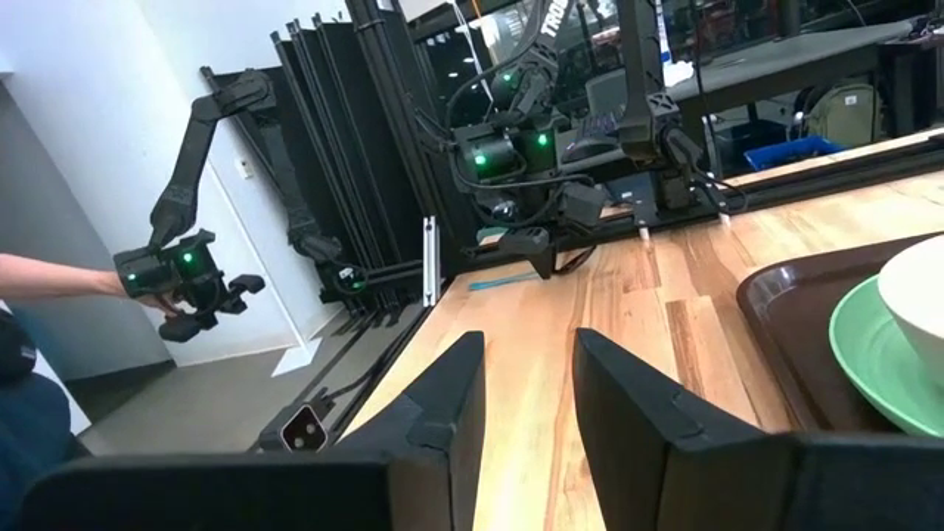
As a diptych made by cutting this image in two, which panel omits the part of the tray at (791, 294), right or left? left
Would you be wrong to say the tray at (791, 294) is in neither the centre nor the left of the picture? no
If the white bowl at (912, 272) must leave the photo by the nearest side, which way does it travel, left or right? right
